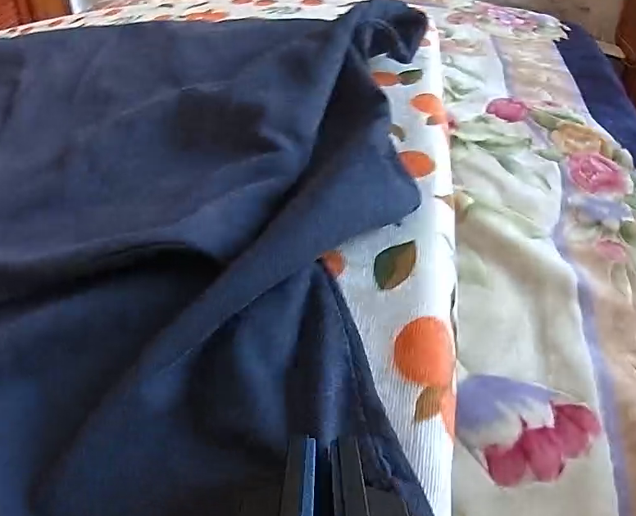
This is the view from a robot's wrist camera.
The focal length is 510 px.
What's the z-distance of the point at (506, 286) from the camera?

49.6cm.

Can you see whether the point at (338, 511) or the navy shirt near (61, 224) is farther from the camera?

The navy shirt near (61, 224) lies farther out.

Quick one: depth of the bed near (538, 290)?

Its depth is about 49.1cm.

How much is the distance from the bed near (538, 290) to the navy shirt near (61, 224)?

Approximately 44.9cm.

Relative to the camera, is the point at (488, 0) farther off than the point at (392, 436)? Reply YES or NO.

YES

